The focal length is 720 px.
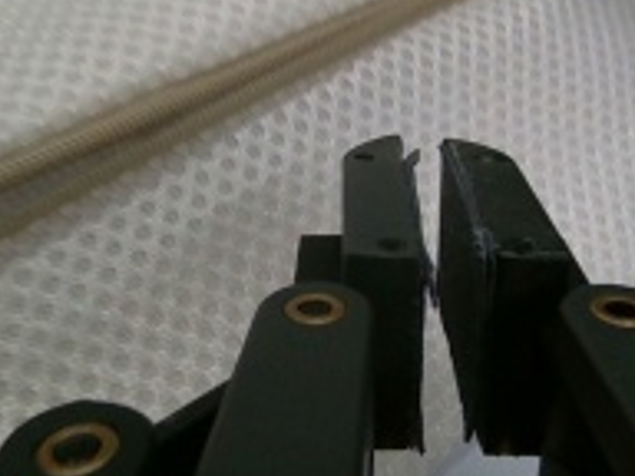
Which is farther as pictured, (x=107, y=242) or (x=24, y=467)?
(x=107, y=242)

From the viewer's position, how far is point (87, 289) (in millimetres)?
107

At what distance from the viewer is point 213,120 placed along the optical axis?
119 mm

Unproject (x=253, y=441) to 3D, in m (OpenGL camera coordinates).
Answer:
(-0.005, -0.015, -0.055)

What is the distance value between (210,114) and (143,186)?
0.056ft

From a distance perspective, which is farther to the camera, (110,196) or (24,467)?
(110,196)

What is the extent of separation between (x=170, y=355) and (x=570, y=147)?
87 mm

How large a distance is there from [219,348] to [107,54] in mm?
61

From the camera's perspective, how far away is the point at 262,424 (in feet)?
0.185

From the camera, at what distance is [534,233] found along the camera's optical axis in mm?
75

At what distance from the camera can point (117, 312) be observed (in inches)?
4.18

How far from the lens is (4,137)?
0.108 meters

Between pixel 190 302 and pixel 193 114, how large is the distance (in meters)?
0.032

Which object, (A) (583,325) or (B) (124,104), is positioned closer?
(A) (583,325)

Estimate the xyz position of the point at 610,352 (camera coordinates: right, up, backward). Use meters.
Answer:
(0.025, -0.010, -0.061)

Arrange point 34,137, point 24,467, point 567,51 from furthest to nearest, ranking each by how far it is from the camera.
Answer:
point 567,51 → point 34,137 → point 24,467

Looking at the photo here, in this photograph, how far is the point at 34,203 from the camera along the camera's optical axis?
108 millimetres

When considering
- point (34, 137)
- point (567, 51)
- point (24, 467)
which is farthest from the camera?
point (567, 51)

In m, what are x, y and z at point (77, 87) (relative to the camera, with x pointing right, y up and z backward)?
(-0.041, 0.026, -0.124)

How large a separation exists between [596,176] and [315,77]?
59mm

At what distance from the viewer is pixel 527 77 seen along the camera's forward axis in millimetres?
145

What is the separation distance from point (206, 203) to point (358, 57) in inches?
1.64

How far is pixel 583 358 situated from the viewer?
6.2cm
